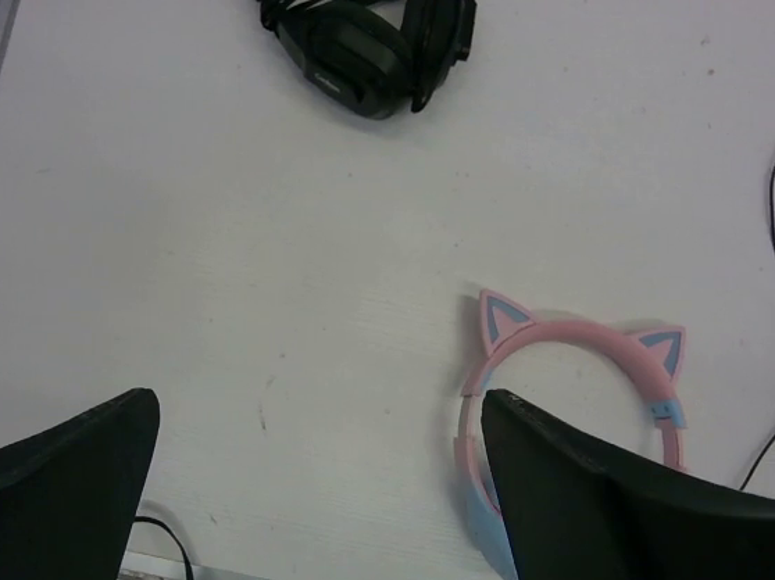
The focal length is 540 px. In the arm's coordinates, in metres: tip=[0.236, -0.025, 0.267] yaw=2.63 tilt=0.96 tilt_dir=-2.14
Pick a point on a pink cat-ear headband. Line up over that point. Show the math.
Pink cat-ear headband: at (649, 354)
Going straight down, the gripper lands at: (306, 387)
Gap right in the picture ≈ 0.267 m
Gap up in the picture ≈ 0.024 m
Picture right, in the arm's axes = (cos(yaw), sin(yaw)) = (cos(2.63), sin(2.63)) = (-0.872, 0.490)
Picture up, in the arm's axes = (-sin(yaw), cos(yaw)) = (-0.490, -0.872)
Move = gap right × picture right + gap up × picture up = 0.267 × (-0.872, 0.490) + 0.024 × (-0.490, -0.872) = (-0.245, 0.110) m
Target = tip + move = (0.236, -0.025) + (-0.245, 0.110) = (-0.009, 0.085) m
Distance to move = √((-0.245)² + 0.110²) = 0.269 m
Already lined up (within 0.02 m)? 0.269 ≥ 0.02, so no
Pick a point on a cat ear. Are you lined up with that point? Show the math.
Cat ear: at (504, 318)
Going straight down, the gripper lands at: (306, 387)
Gap right in the picture ≈ 0.156 m
Gap up in the picture ≈ 0.053 m
Picture right, in the arm's axes = (cos(yaw), sin(yaw)) = (cos(2.63), sin(2.63)) = (-0.872, 0.490)
Picture up, in the arm's axes = (-sin(yaw), cos(yaw)) = (-0.490, -0.872)
Move = gap right × picture right + gap up × picture up = 0.156 × (-0.872, 0.490) + 0.053 × (-0.490, -0.872) = (-0.162, 0.030) m
Target = tip + move = (0.236, -0.025) + (-0.162, 0.030) = (0.074, 0.005) m
Distance to move = √((-0.162)² + 0.030²) = 0.165 m
Lined up (within 0.02 m)? 0.165 ≥ 0.02, so no
